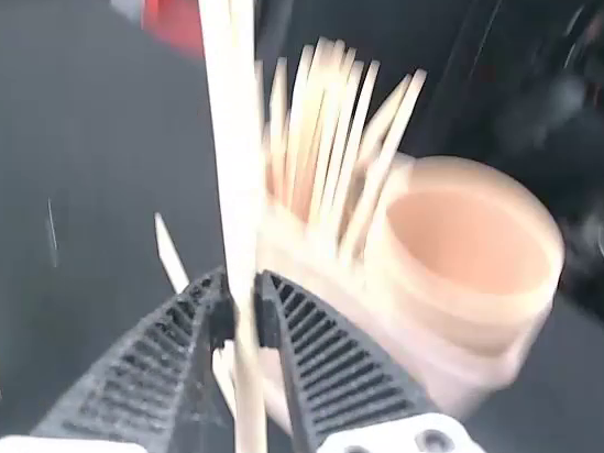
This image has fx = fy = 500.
(1) Which is the more distant of the surface at x=1, y=243 and the surface at x=133, y=85?
Solution: The surface at x=133, y=85.
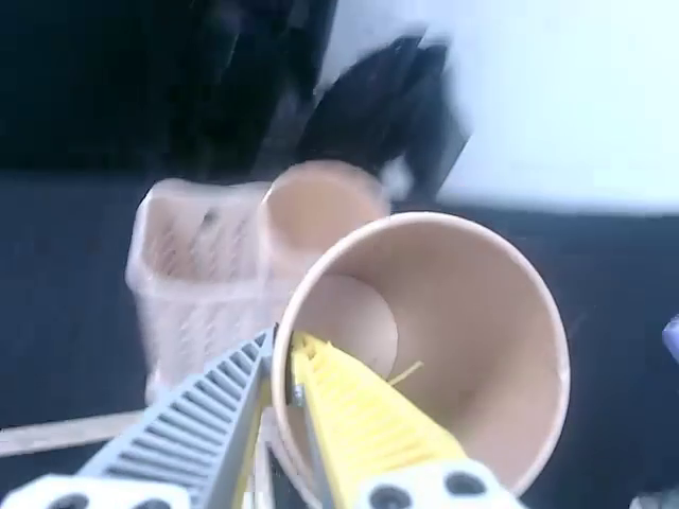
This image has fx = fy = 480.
(2) Which is the more distant of the basket at x=181, y=266 and the surface at x=613, y=217?
Solution: The surface at x=613, y=217.
